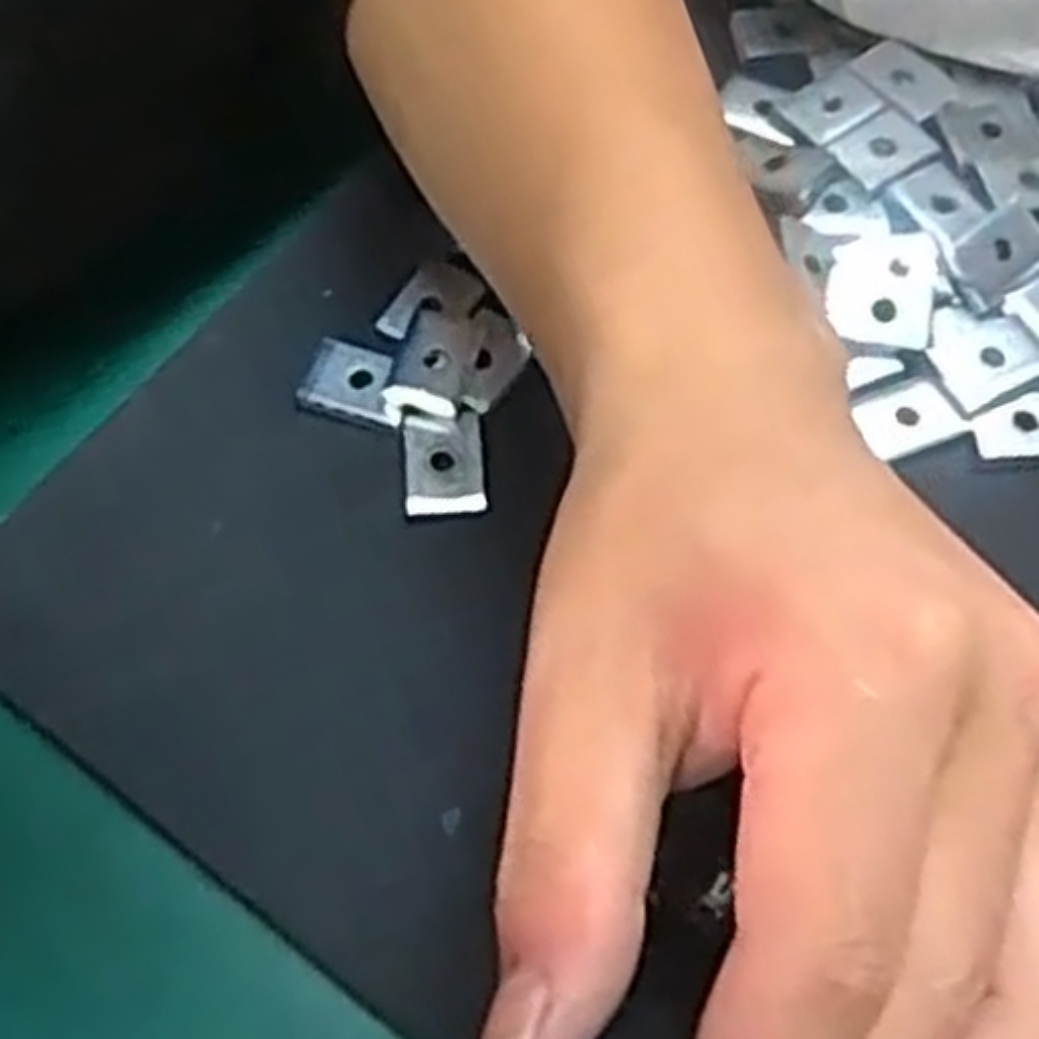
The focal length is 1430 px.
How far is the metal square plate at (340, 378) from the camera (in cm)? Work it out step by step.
Endpoints: (295, 394), (395, 419)
Actual size: about 2.6 cm
Size in pixels = sqrt((395 - 295)^2 + (419 - 394)^2) = 103 px
Distance from the camera = focal length * actual size / size in pixels = 1430 * 2.6 / 103 = 36.1 cm
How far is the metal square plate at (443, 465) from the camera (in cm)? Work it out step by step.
Endpoints: (443, 417), (443, 518)
Actual size: about 2.5 cm
Size in pixels = 518 - 417 = 101 px
Distance from the camera = focal length * actual size / size in pixels = 1430 * 2.5 / 101 = 35.4 cm
